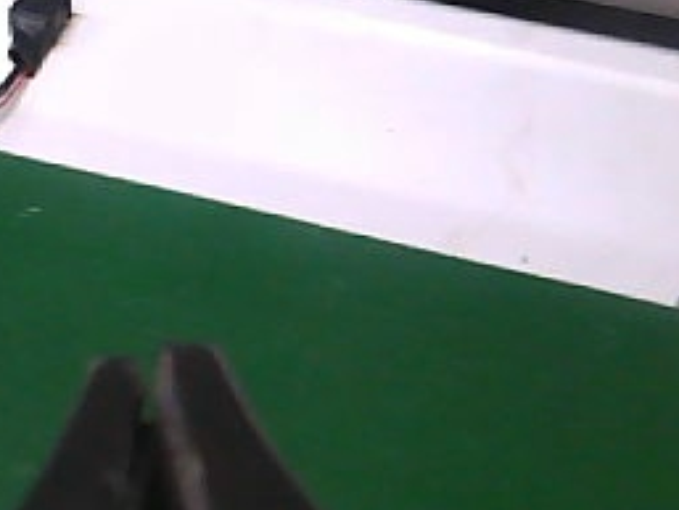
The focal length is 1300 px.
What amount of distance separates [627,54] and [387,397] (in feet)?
0.779

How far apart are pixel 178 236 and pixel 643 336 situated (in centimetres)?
12.7

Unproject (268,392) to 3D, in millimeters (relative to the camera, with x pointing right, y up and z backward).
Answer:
(-19, -36, -346)

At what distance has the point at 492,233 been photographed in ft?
1.541

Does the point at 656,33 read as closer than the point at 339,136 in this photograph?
No

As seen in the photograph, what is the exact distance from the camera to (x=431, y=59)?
519mm

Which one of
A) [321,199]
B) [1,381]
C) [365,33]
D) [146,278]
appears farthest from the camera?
[365,33]

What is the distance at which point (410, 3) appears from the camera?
1.761 feet

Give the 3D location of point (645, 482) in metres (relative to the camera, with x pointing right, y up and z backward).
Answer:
(0.074, -0.055, -0.346)

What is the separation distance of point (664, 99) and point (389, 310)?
0.204 m

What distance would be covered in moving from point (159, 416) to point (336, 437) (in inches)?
9.64

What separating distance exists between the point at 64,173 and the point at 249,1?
0.578 ft

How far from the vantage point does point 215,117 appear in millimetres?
488

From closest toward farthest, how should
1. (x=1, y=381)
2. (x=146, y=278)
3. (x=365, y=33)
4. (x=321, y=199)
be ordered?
(x=1, y=381) < (x=146, y=278) < (x=321, y=199) < (x=365, y=33)

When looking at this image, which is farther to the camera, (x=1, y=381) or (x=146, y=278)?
(x=146, y=278)

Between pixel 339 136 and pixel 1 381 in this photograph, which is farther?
pixel 339 136

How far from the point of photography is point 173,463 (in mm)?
93

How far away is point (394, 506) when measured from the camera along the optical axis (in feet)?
1.094

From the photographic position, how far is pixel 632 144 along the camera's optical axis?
0.503 metres

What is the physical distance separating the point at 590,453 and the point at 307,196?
0.158 metres

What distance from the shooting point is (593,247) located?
0.471 meters

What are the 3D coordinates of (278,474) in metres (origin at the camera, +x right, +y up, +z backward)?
(-0.004, -0.015, -0.092)

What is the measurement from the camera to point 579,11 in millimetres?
544
